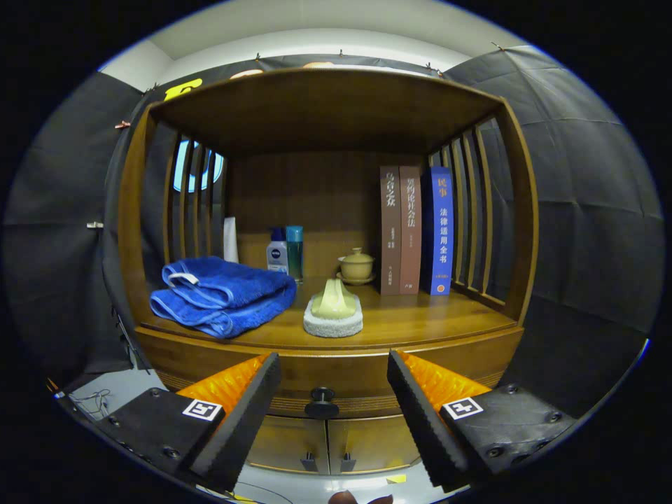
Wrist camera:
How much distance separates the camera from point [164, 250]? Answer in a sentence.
The z-distance from the camera to point [164, 250] is 30.1 centimeters.
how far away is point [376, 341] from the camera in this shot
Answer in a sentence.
Point [376, 341] has a depth from the camera of 22.9 centimeters.
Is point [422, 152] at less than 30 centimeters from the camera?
no
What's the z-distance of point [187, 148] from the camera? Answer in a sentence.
Point [187, 148] appears at a camera distance of 33.2 centimeters.
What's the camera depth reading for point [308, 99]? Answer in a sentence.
Seen from the camera, point [308, 99] lies at a depth of 27.0 centimeters.
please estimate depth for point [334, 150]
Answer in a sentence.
Along the camera's viewing axis, point [334, 150] is 52.1 centimeters out.
